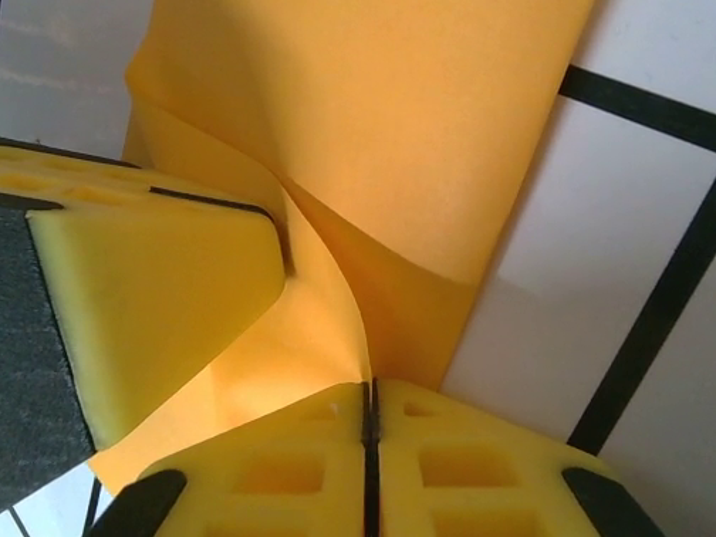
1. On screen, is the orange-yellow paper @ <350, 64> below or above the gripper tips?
above
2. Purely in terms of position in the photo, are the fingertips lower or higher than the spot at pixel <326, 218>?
lower
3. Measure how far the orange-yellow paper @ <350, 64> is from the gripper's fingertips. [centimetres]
5.7
